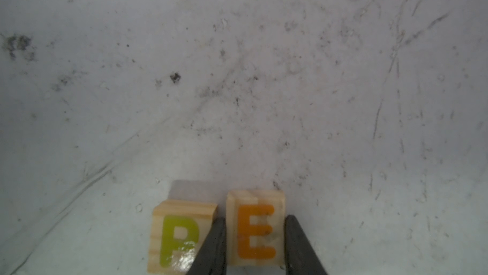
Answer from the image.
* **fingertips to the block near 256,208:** 0.014 meters
